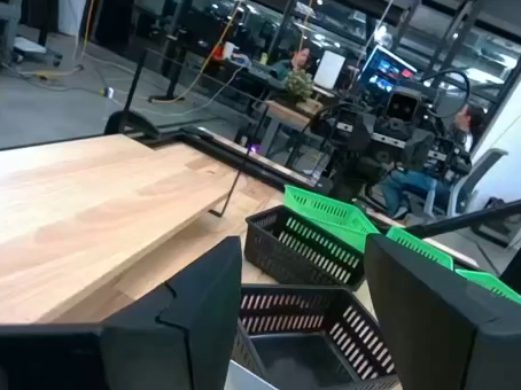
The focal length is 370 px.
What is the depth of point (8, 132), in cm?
217.4
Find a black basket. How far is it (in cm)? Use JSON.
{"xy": [302, 257], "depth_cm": 43.2}
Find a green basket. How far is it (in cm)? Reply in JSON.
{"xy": [398, 231], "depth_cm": 68.1}
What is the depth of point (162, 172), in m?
0.506
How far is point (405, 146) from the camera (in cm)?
57.6
